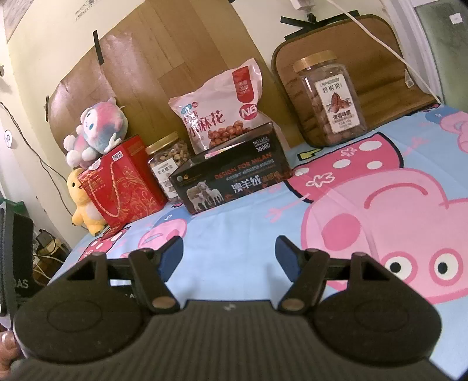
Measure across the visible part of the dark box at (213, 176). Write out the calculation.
True size ≈ 19.4 cm
Edge pixels: (176, 191), (282, 149)
Size in the image = √((282 − 176)² + (191 − 149)²) = 114 px
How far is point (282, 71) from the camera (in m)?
0.449
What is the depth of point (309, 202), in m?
0.255
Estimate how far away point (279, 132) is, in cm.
45.5
